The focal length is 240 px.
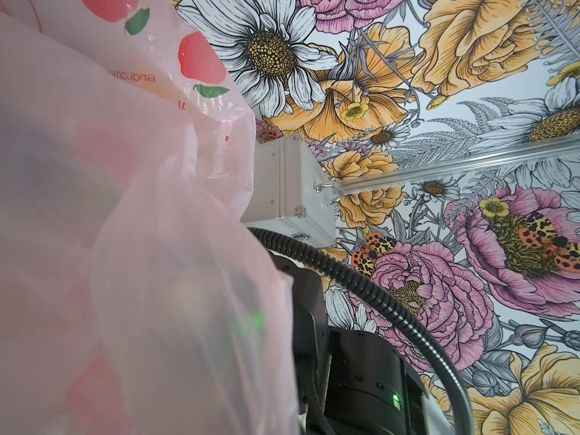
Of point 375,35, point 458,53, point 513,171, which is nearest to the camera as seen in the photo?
point 375,35

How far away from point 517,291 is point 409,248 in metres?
0.25

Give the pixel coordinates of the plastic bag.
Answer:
[70,189]

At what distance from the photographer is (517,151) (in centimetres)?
78.4

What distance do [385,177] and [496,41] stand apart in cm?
44.6

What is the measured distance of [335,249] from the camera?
3.032 ft

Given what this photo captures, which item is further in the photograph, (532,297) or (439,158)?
(439,158)

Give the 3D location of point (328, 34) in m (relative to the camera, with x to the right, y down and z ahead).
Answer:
(0.067, -0.315, 0.451)

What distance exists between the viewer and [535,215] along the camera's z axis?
0.75 metres

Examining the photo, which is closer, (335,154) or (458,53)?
(458,53)

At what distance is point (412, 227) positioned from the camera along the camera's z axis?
851 mm

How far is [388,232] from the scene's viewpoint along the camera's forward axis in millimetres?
873

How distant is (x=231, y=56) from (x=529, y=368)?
94.7cm

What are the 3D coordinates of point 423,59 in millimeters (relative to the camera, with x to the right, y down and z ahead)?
(262, -296, 517)

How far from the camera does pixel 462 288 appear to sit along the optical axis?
0.76 metres

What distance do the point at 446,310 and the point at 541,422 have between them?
0.809ft

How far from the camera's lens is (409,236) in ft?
2.78

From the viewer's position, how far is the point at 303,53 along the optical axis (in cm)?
48.0
